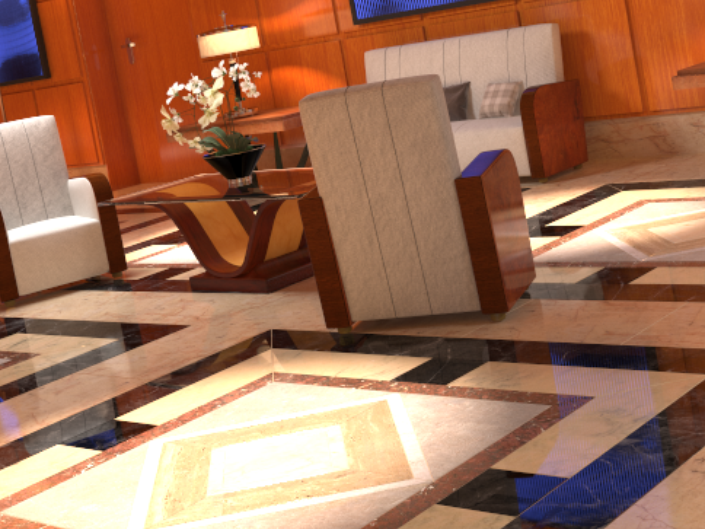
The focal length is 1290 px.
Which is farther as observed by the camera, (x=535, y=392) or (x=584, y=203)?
(x=584, y=203)

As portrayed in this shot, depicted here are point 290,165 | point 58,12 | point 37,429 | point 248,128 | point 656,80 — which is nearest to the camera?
point 37,429

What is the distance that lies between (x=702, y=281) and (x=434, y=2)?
4373mm

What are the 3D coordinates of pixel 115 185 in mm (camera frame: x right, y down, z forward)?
(-2196, -727, 11910)

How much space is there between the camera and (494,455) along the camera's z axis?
141 inches

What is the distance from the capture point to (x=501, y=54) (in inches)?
327

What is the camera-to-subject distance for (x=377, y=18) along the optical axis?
30.1 feet

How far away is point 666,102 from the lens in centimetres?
798

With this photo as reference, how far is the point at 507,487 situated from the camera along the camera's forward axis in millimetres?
3336

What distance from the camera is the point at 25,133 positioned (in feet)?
24.2

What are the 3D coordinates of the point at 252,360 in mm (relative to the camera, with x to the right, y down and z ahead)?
(-382, 363, 4995)

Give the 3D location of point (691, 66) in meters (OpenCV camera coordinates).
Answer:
(1.86, -1.09, 7.07)

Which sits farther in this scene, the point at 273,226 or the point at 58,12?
the point at 58,12

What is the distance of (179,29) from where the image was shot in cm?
1119

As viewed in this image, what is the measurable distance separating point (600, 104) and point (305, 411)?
15.2 ft

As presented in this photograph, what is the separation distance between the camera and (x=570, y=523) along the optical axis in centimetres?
306

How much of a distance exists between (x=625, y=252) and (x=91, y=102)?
718 centimetres

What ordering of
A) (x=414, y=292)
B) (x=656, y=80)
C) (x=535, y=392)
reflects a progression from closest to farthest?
(x=535, y=392) → (x=414, y=292) → (x=656, y=80)

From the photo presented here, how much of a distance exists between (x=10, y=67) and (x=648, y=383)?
9.60 metres

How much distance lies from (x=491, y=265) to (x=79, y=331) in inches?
87.5

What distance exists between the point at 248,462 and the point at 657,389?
47.7 inches

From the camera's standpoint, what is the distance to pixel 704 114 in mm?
7890

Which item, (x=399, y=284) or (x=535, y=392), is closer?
(x=535, y=392)
